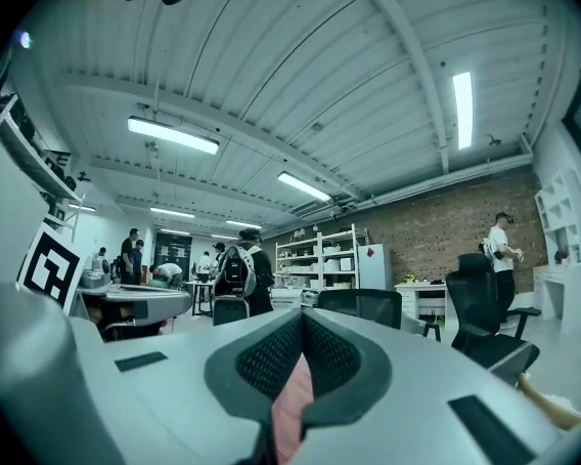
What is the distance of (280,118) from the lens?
5.476 feet

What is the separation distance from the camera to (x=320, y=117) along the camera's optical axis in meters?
1.613

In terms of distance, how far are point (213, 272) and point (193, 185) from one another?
189.1 cm

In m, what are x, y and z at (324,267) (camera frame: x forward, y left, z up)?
(3.502, -0.801, -0.836)

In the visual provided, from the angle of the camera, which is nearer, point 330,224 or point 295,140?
point 295,140

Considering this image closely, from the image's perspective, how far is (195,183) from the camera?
2.974 meters

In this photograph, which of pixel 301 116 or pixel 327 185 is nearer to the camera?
pixel 301 116

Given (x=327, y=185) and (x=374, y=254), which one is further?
(x=327, y=185)

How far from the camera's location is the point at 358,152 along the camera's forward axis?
2125 millimetres

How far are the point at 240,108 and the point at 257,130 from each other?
358 millimetres

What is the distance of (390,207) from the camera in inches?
116.08

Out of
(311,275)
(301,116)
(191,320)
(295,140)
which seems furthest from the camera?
(311,275)

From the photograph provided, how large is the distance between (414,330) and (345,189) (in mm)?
2670

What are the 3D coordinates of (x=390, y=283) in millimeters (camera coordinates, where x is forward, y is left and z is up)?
(2532, -1916, -993)

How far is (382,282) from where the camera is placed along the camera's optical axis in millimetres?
2364

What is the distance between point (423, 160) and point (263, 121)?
2672 mm

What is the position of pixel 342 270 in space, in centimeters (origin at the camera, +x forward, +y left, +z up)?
(311.0, -109.7, -82.6)

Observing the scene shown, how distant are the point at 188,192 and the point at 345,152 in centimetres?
359.0

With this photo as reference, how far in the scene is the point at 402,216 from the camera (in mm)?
2717

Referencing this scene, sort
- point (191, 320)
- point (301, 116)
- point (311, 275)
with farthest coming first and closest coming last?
point (311, 275), point (191, 320), point (301, 116)

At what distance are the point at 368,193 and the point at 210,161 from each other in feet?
11.202

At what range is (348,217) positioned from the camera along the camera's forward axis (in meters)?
3.777

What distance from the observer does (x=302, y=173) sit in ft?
9.081
